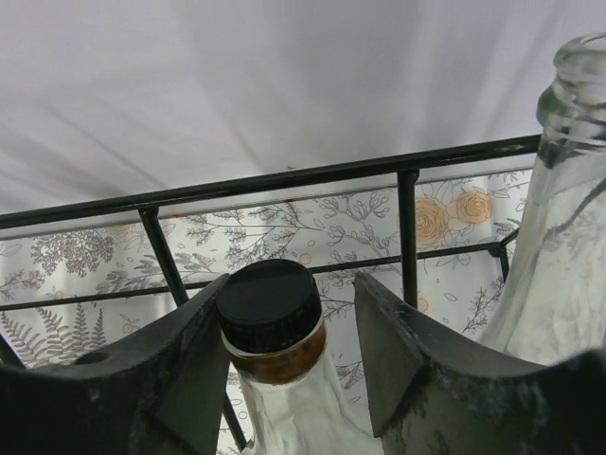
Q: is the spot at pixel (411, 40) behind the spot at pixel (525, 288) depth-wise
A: Yes
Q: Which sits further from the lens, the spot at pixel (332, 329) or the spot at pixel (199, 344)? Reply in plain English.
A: Of the spot at pixel (199, 344) and the spot at pixel (332, 329), the one sitting further away is the spot at pixel (332, 329).
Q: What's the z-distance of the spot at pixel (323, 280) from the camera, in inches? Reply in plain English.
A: Relative to the camera, the spot at pixel (323, 280) sits at a depth of 12.7 inches.
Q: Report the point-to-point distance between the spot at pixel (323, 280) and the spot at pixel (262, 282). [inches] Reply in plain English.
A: The spot at pixel (323, 280) and the spot at pixel (262, 282) sit about 8.3 inches from each other.
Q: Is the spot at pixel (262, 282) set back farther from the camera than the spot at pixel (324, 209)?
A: No
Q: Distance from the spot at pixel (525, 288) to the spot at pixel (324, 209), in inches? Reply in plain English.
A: A string stretched from the spot at pixel (324, 209) to the spot at pixel (525, 288) would measure 8.8 inches.
